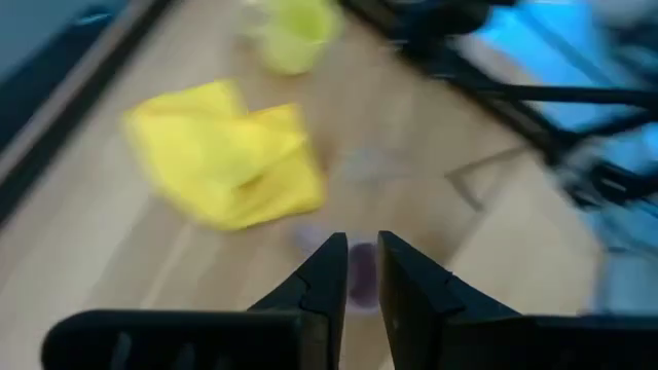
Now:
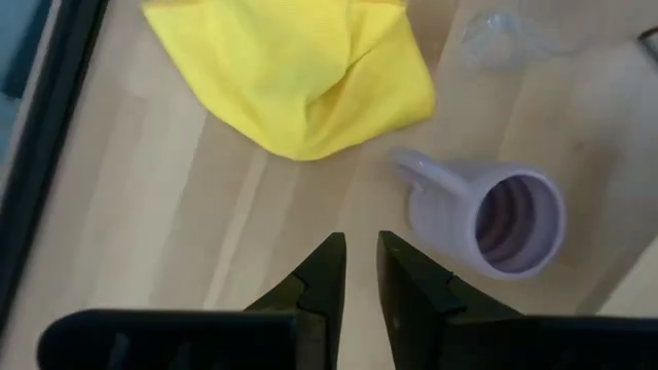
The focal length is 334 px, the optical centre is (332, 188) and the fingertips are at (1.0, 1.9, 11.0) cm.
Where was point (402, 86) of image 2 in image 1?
[301, 186]
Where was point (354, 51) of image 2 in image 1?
[268, 160]
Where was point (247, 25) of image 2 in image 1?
[197, 134]
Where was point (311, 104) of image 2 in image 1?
[235, 189]
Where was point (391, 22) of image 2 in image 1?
[295, 145]
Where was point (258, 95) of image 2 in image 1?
[198, 179]
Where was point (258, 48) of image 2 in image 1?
[203, 150]
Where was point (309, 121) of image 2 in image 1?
[233, 200]
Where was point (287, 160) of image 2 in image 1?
[211, 230]
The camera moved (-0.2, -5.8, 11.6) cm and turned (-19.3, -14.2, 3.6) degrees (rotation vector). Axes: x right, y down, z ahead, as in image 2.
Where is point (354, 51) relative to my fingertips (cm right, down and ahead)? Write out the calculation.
In image 1: (268, 160)
Lens distortion: small
Corrected for the turn = (268, 160) rotated by (19.3, 14.2, -3.6) degrees = (345, 42)
Shift in x = 345 − 354 = -9 px, too small to triangulate
Depth by eye ≈ 29.3 cm
Right of the camera = (x − centre x) × depth ÷ focal length = (354 − 332) × 29.3 ÷ 334 = 1.9 cm
Down from the camera = (y − centre y) × depth ÷ focal length = (51 − 188) × 29.3 ÷ 334 = -12.0 cm
Offset = (right, down, depth) − fingertips = (1.9, -12.0, 29.3) − (1.0, 1.9, 11.0) = (0.9, -13.9, 18.3) cm
If I closed now, would that point be between the fingertips? no
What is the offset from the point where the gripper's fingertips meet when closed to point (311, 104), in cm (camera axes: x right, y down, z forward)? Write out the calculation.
In image 1: (235, 189)
Lens distortion: small
Corrected for the turn = (235, 189) rotated by (19.3, 14.2, -3.6) degrees = (315, 78)
Shift in y = 78 − 104 = -26 px
Pixels from centre = 78 − 188 = -110 px
Depth = (focal length × move down − pixels from centre × move ahead) ÷ shift = (334 × (-5.8) − (-110) × 11.6) ÷ (-26) = (-1937.2 − (-1276)) ÷ (-26) = -661.2 ÷ (-26) = 25.4 cm
Right of the camera = (x − centre x) × depth ÷ focal length = (311 − 332) × 25.4 ÷ 334 = -1.6 cm
Down from the camera = (y − centre y) × depth ÷ focal length = (104 − 188) × 25.4 ÷ 334 = -6.4 cm
Offset = (right, down, depth) − fingertips = (-1.6, -6.4, 25.4) − (1.0, 1.9, 11.0) = (-2.6, -8.3, 14.4) cm
If I closed now, would that point be between the fingertips? no
